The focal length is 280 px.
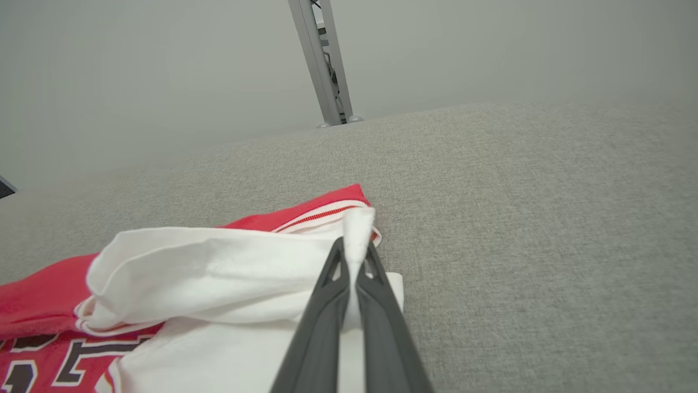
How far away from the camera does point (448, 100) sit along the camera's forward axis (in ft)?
1.948

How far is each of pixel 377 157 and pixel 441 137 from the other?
0.064 m

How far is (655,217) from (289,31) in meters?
0.569

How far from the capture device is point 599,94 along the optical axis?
56.0 centimetres

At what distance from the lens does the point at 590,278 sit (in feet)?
0.432

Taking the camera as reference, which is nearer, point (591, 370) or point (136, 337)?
point (591, 370)

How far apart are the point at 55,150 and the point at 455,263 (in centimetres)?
99.4

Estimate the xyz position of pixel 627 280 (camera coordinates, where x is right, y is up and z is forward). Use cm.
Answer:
(13.6, -4.1, 12.7)

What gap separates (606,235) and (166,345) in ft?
0.798

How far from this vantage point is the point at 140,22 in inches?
20.38

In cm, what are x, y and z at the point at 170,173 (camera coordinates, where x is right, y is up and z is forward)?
(-20.4, 2.6, 31.4)

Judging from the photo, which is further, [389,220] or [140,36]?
[140,36]

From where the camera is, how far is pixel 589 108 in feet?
0.860

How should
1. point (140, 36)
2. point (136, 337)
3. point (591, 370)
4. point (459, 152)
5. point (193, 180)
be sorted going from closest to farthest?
point (591, 370), point (136, 337), point (459, 152), point (193, 180), point (140, 36)

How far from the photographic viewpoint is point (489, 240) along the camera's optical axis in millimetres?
159

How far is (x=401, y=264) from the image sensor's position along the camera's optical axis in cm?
15.7

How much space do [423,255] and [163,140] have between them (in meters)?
0.728

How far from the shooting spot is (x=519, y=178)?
0.196 m

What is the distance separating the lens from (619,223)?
0.153 metres

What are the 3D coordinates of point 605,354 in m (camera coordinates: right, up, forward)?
(0.108, -0.066, 0.106)

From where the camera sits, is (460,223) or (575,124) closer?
(460,223)

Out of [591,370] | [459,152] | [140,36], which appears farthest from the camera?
[140,36]
